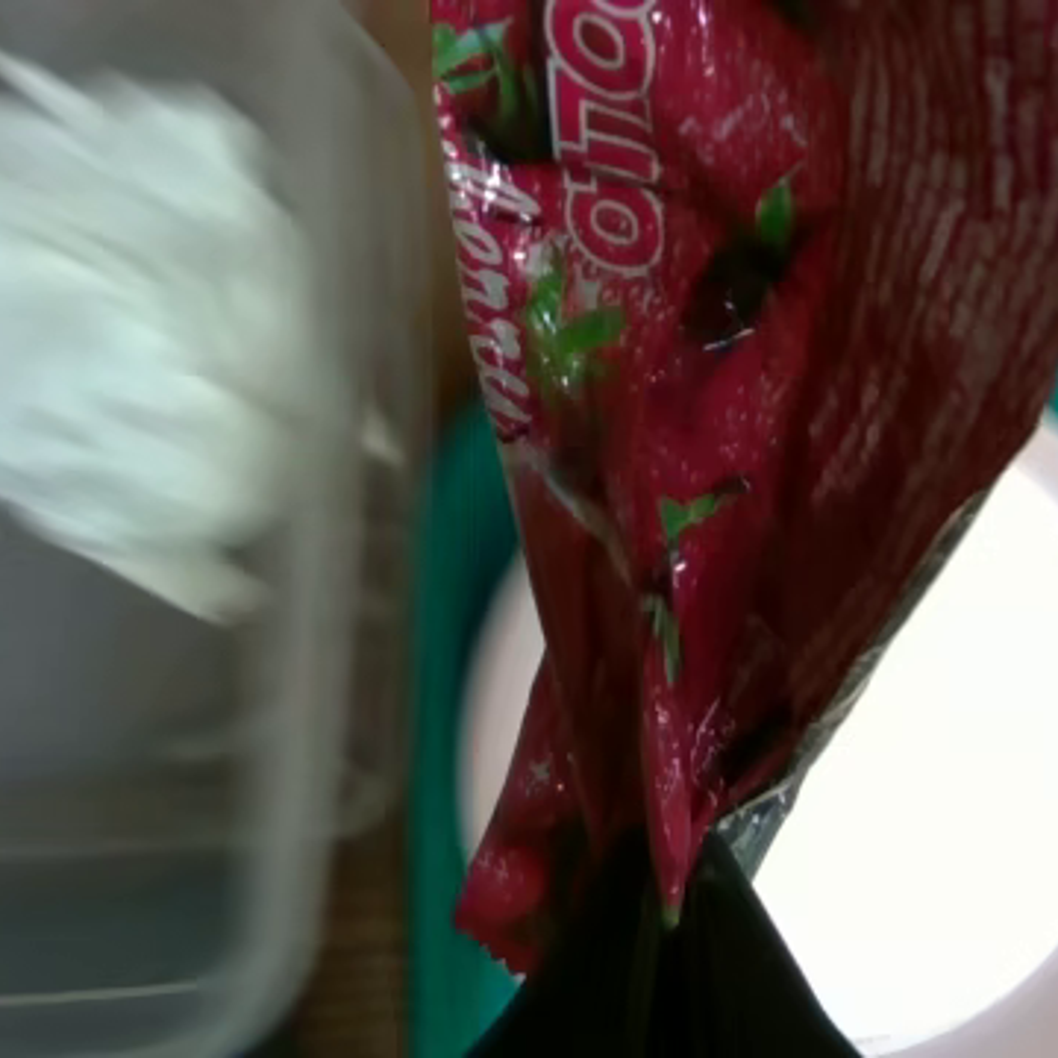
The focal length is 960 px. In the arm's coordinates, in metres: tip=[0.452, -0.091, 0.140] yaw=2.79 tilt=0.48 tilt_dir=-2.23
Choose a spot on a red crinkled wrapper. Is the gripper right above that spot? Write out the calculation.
Red crinkled wrapper: at (753, 383)
Where the gripper would land: (577, 668)
Error right in the image ≈ 0.009 m
Error up in the image ≈ 0.049 m
Image right, in the arm's axes = (cos(yaw), sin(yaw)) = (cos(2.79), sin(2.79)) = (-0.939, 0.344)
Image up, in the arm's axes = (-sin(yaw), cos(yaw)) = (-0.344, -0.939)
Move = error right × image right + error up × image up = 0.009 × (-0.939, 0.344) + 0.049 × (-0.344, -0.939) = (-0.025, -0.043) m
Goal = tip + move = (0.452, -0.091) + (-0.025, -0.043) = (0.427, -0.134) m
Length of the move = √((-0.025)² + (-0.043)²) = 0.050 m
Lined up (within 0.02 m)? 0.050 ≥ 0.02, so no
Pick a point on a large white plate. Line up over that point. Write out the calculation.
Large white plate: at (1018, 768)
Where the gripper would land: (577, 668)
Error right in the image ≈ 0.115 m
Error up in the image ≈ -0.028 m
Image right, in the arm's axes = (cos(yaw), sin(yaw)) = (cos(2.79), sin(2.79)) = (-0.939, 0.344)
Image up, in the arm's axes = (-sin(yaw), cos(yaw)) = (-0.344, -0.939)
Move = error right × image right + error up × image up = 0.115 × (-0.939, 0.344) + (-0.028) × (-0.344, -0.939) = (-0.098, 0.066) m
Goal = tip + move = (0.452, -0.091) + (-0.098, 0.066) = (0.354, -0.025) m
Length of the move = √((-0.098)² + 0.066²) = 0.118 m
Already lined up (within 0.02 m)? 0.118 ≥ 0.02, so no
